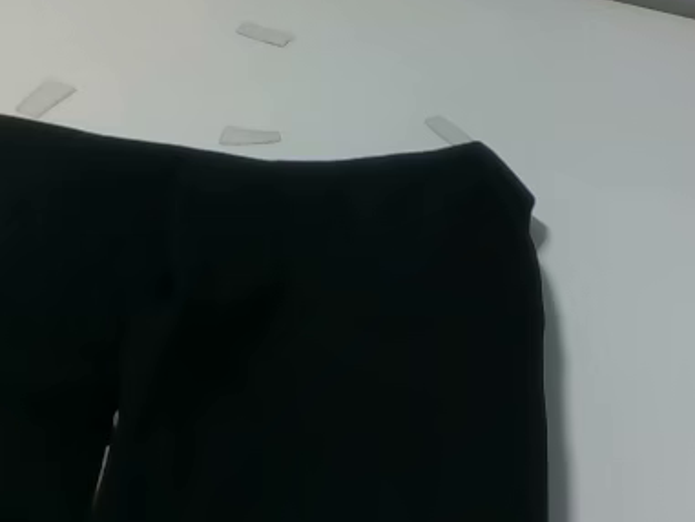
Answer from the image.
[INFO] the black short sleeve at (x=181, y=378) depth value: 41.2 cm
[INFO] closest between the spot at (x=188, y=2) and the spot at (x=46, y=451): the spot at (x=46, y=451)
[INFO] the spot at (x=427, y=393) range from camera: 41.7 cm
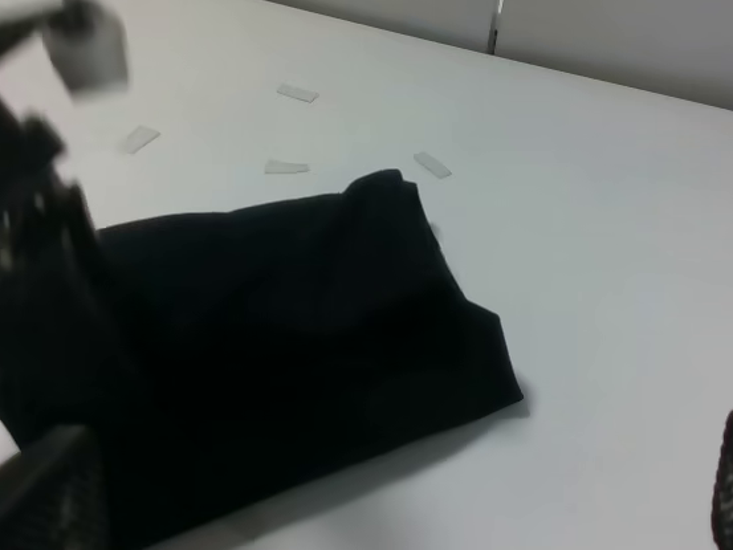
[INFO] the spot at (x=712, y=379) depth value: 46.2 cm
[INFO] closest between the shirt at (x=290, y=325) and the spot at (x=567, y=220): the shirt at (x=290, y=325)
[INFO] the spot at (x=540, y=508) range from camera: 40.4 cm
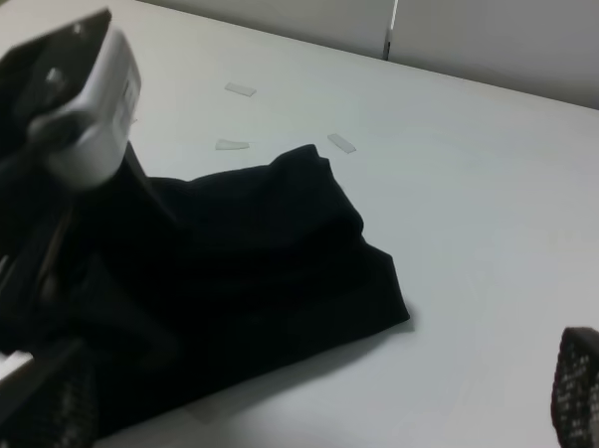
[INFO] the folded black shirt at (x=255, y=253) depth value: 44.2 cm
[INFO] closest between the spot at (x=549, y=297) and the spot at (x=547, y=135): the spot at (x=549, y=297)
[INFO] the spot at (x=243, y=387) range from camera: 39.9 cm
